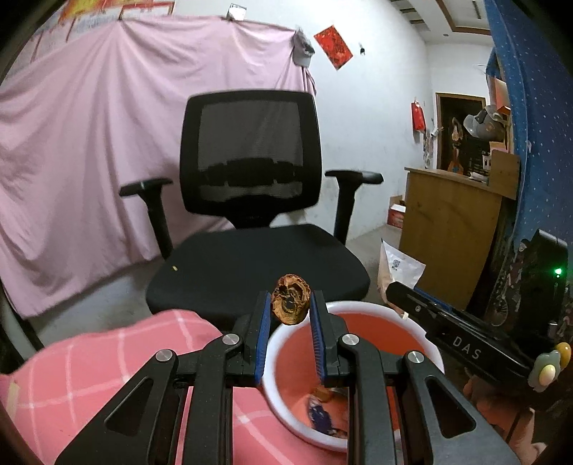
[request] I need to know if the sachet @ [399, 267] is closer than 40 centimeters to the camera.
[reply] Yes.
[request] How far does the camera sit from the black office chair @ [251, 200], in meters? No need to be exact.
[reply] 0.74 meters.
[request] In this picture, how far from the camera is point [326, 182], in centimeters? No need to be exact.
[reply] 146 centimeters.
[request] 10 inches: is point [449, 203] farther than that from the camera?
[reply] Yes.
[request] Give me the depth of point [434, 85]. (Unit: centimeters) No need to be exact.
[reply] 246 centimeters.
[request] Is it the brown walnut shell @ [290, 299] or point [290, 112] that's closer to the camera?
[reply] The brown walnut shell @ [290, 299].
